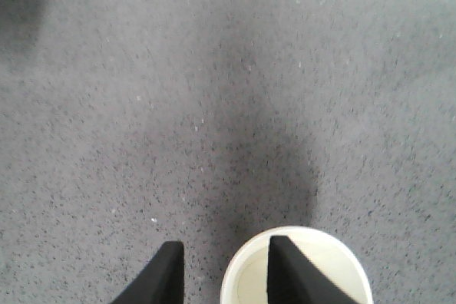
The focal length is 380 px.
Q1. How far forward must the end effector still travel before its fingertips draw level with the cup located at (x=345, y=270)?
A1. 91 mm

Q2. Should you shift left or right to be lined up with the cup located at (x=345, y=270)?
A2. right

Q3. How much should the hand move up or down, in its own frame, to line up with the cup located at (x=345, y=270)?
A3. 70 mm down

